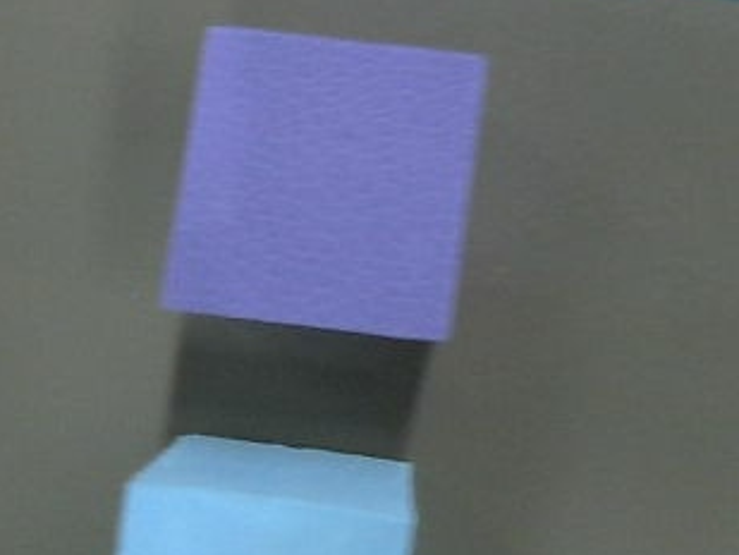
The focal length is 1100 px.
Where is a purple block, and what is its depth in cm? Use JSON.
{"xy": [328, 163], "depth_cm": 23.4}
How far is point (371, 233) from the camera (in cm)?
23.3
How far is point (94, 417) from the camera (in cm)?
28.9
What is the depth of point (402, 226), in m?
0.233
